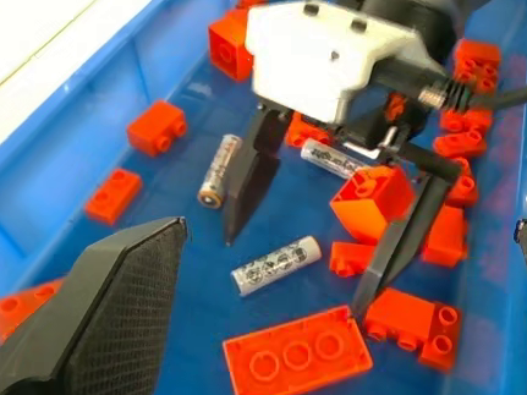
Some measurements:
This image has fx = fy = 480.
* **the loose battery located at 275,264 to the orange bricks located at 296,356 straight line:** 0.048 m
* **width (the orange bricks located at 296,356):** 0.030 m
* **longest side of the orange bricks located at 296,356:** 0.060 m
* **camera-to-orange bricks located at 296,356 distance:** 0.208 m
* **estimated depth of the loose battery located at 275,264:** 0.239 m
